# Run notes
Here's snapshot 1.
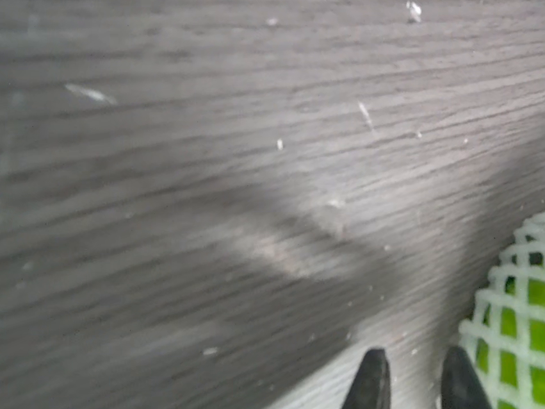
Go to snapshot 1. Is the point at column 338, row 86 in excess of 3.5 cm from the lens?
Yes.
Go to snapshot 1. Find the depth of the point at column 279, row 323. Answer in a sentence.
Measured from the camera, the point at column 279, row 323 is 9.7 cm away.
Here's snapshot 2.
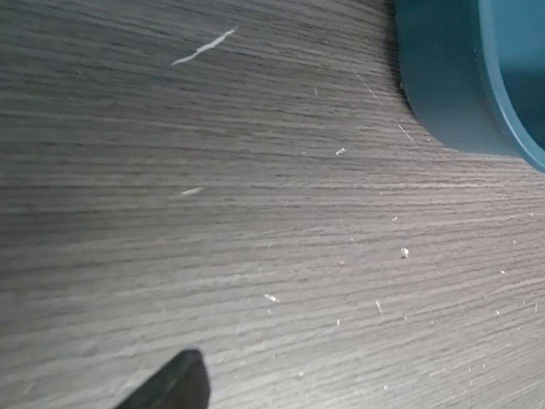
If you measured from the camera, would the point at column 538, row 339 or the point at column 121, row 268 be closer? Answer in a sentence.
Of the point at column 538, row 339 and the point at column 121, row 268, the camera is closer to the point at column 121, row 268.
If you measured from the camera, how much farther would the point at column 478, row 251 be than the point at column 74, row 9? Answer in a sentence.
In this image, the point at column 478, row 251 is behind the point at column 74, row 9 by roughly 6.6 cm.
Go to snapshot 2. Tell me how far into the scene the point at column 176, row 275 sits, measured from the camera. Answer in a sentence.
The point at column 176, row 275 has a depth from the camera of 15.8 cm.
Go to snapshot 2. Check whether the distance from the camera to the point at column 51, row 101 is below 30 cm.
Yes.
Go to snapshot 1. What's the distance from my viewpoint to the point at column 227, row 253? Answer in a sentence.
The point at column 227, row 253 is at a depth of 8.7 cm.
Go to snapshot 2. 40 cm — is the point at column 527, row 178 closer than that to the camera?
Yes.
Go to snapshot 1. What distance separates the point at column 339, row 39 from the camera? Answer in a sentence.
The distance from the camera to the point at column 339, row 39 is 7.9 cm.
